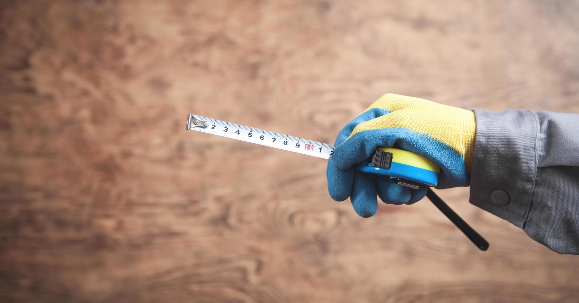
[request] How far back from the lens is the blue tape measure casing located at (403, 167) in millimetres? Digits only.
[reply] 292
[request] Depth of the work glove from the viewer in millimetres? Digits only.
[reply] 296
[request] Report the depth value at the sleeve cuff. I need it in millimetres. Digits only.
[reply] 286
[request] How far into the scene is the surface at (578, 185), counting from the camera in millimetres? Digits only.
[reply] 272
[request] Estimate the distance that separates the work glove located at (402, 134) and the surface at (499, 135). I need it in millimetres. Digits only.
[reply] 72
